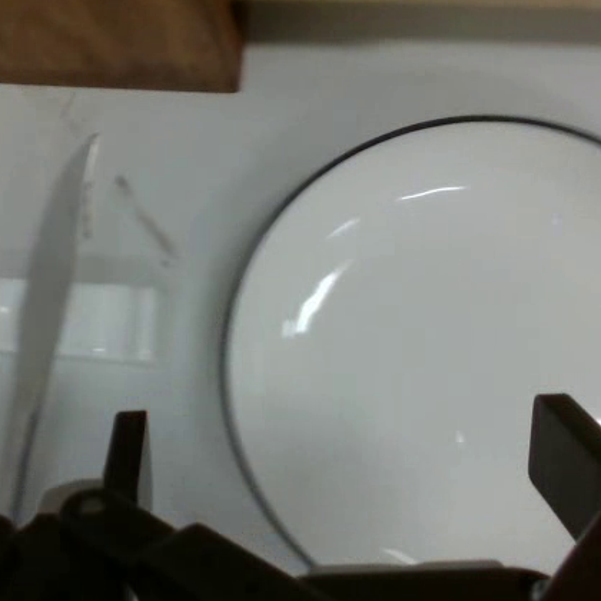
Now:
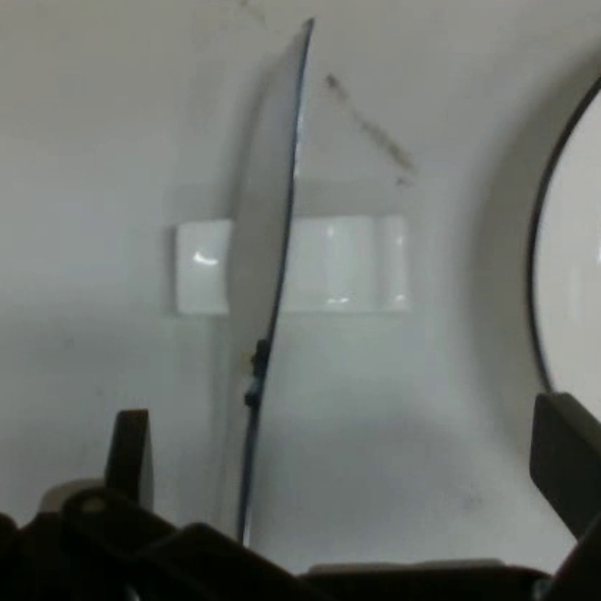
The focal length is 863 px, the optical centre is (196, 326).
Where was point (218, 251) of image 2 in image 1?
[14, 302]
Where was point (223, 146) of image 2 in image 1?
[33, 222]
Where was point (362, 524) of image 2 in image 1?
hidden
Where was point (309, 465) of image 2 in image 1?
[69, 480]
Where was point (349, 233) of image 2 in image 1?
[111, 298]
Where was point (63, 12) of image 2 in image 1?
out of view
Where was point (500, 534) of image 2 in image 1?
hidden
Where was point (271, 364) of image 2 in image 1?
[47, 395]
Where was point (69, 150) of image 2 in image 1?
out of view
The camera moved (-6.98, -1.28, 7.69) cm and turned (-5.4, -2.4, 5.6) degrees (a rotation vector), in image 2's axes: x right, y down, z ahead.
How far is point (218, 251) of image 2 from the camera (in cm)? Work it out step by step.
Same point in image 1: (14, 302)
Lens distortion: small
Without the rotation = (14, 302) rotated by (5.4, 2.4, -5.6) degrees = (45, 237)
Shift in x = 45 - 218 = -173 px
Pixels from centre = 45 - 196 = -151 px
Depth = (focal length * move right - pixels from centre * move ahead) / shift = (863 * (-6.98) - (-151) * 7.69) / (-173) = (-6023.74 - (-1161.19)) / (-173) = -4862.55 / (-173) = 28.1 cm
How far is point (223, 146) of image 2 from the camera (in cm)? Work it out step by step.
Same point in image 1: (33, 222)
Lens distortion: small
Without the rotation = (33, 222) rotated by (5.4, 2.4, -5.6) degrees = (55, 154)
Shift in x = 55 - 223 = -168 px
Pixels from centre = 55 - 196 = -141 px
Depth = (focal length * move right - pixels from centre * move ahead) / shift = (863 * (-6.98) - (-141) * 7.69) / (-168) = (-6023.74 - (-1084.29)) / (-168) = -4939.45 / (-168) = 29.4 cm
